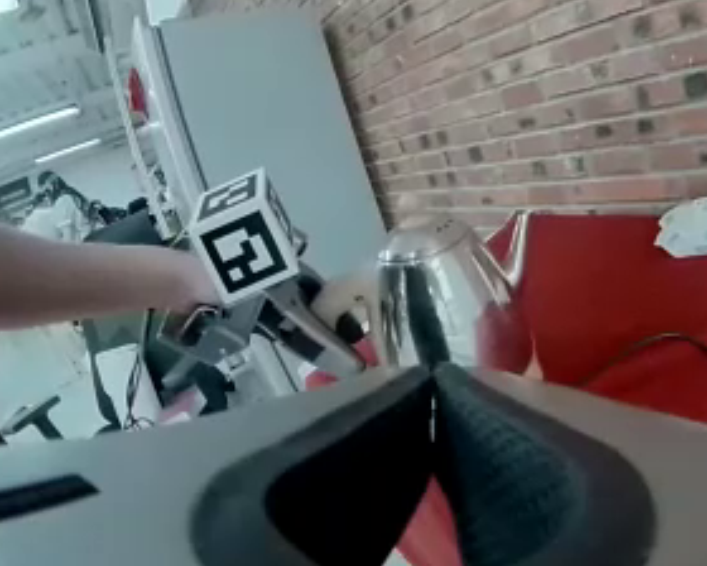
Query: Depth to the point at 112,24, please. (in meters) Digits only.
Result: 2.60
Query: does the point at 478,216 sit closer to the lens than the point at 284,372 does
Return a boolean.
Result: True
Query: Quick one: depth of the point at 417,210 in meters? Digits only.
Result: 1.21
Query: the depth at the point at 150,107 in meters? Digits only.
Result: 1.00
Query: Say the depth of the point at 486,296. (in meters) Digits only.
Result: 0.35
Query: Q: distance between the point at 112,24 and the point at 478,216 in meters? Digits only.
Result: 3.53
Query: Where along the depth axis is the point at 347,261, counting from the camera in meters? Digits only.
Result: 1.26
